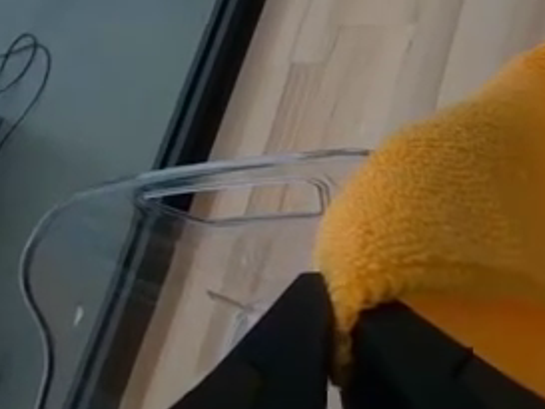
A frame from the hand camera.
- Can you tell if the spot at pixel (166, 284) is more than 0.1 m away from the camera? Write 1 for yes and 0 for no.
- 1
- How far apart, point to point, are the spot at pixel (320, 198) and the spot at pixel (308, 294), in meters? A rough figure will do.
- 0.2 m.
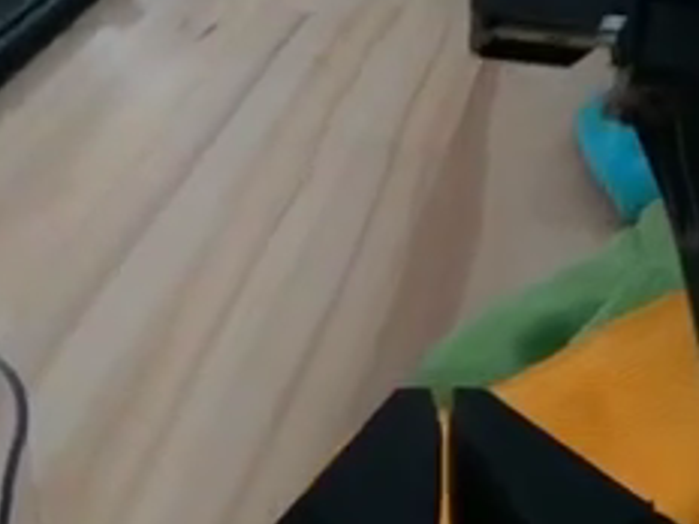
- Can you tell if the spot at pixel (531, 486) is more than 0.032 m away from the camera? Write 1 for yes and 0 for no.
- 1
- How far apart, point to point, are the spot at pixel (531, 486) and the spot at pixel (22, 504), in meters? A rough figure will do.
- 0.3 m.
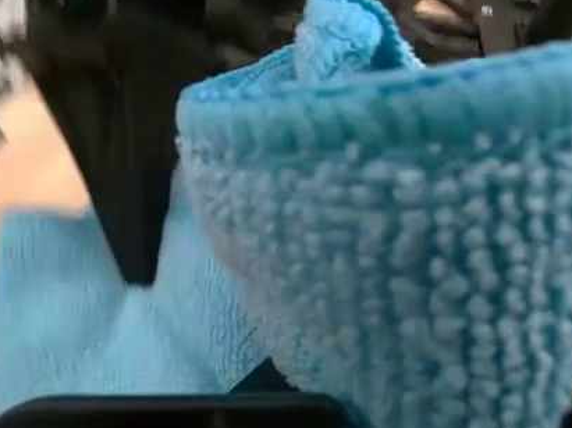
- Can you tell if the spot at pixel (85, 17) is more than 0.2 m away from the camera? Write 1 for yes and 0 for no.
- 0
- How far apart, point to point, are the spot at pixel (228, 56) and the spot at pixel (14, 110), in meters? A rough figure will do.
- 0.2 m.
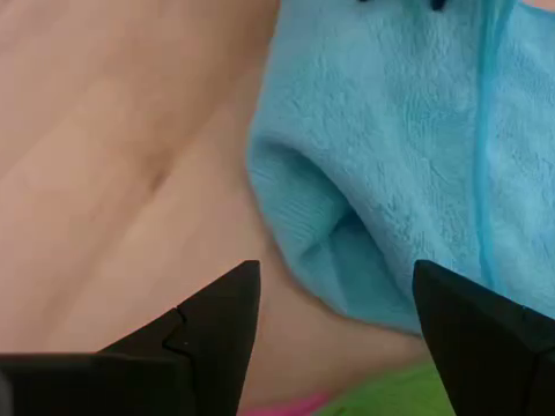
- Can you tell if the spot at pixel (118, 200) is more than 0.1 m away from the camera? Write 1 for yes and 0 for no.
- 1
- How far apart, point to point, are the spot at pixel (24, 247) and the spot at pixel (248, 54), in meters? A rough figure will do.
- 0.1 m.
